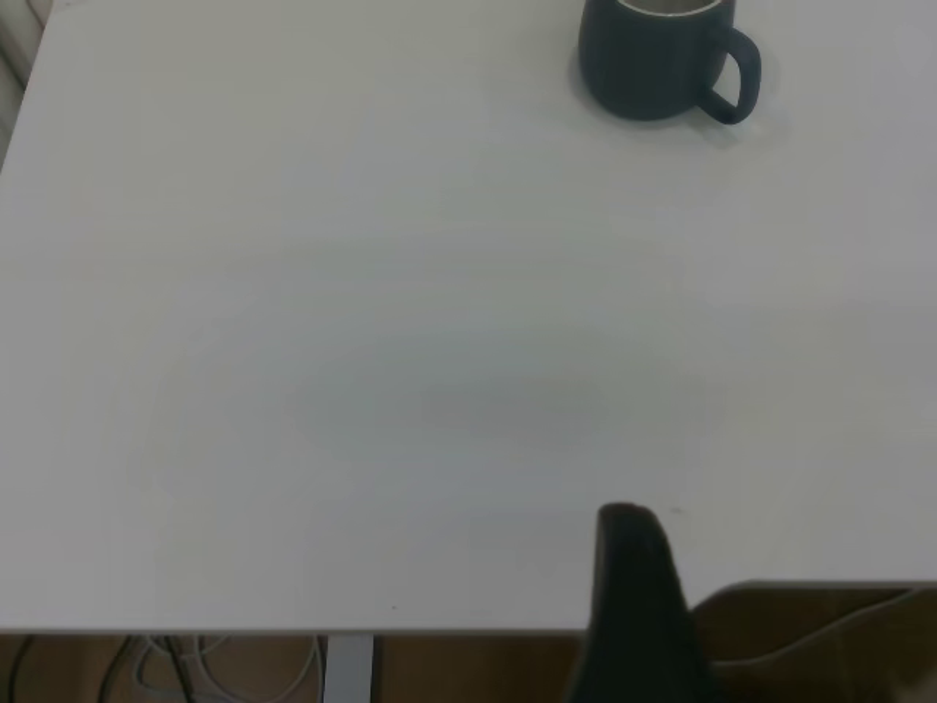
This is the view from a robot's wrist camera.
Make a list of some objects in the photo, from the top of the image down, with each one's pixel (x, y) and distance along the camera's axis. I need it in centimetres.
- dark gray mug: [640, 59]; 54.3 cm
- black cable: [113, 668]; 130.5 cm

